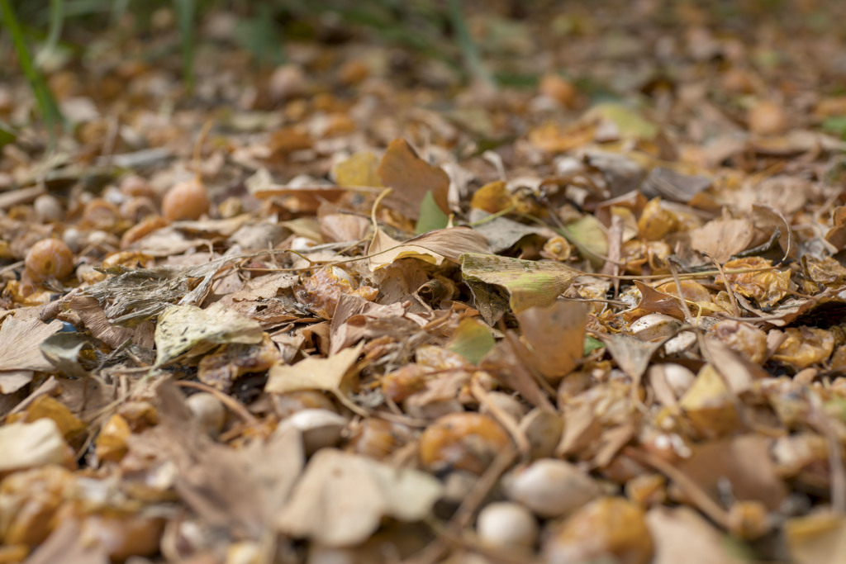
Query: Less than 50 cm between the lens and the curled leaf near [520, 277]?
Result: Yep.
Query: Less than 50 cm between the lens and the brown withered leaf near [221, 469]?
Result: Yep.
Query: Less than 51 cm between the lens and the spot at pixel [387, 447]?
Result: Yep.
